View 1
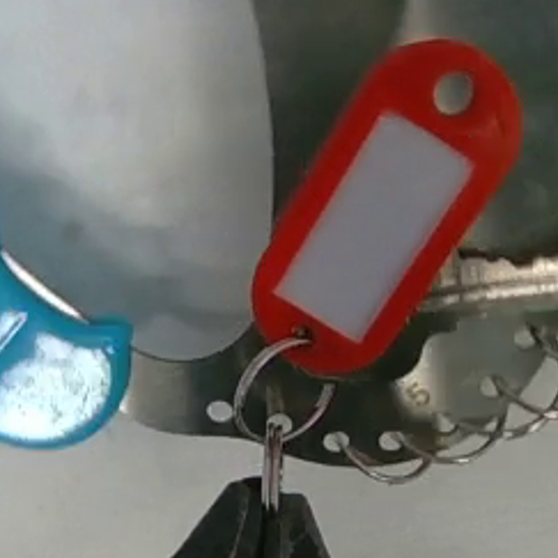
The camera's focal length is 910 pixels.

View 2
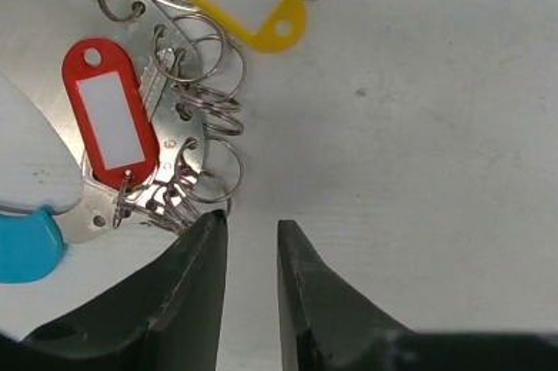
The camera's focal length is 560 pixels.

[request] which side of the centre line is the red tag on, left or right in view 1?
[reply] Right
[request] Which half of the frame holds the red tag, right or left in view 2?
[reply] Left
